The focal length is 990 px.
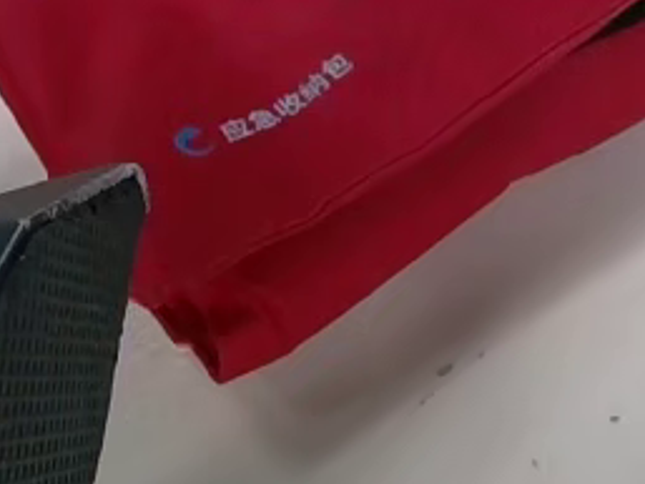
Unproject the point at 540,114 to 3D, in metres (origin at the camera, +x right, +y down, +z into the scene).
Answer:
(0.050, -0.030, 0.223)

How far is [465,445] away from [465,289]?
4.0 cm

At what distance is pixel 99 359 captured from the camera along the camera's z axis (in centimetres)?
8.9

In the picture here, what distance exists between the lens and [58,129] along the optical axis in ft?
0.704

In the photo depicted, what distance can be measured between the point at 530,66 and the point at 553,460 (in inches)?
3.37

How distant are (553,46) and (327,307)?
2.90 inches

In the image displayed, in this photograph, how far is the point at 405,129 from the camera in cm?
20.0

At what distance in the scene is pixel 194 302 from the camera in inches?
7.64

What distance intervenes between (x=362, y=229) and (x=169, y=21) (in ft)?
0.223

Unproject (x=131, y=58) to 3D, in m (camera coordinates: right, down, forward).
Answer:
(-0.043, -0.042, 0.221)

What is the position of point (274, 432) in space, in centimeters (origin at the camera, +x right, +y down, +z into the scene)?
(-1.0, 4.2, 22.5)

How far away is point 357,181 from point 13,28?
0.097 m

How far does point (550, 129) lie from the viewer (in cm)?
22.4

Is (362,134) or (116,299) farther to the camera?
(362,134)

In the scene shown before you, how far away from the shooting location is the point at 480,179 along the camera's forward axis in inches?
8.56

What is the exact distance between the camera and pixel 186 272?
7.40 inches

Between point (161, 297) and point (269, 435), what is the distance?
52mm

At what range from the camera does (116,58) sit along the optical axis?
222 mm

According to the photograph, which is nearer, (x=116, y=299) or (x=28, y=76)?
(x=116, y=299)

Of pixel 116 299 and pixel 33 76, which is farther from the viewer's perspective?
pixel 33 76

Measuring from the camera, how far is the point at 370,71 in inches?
8.29
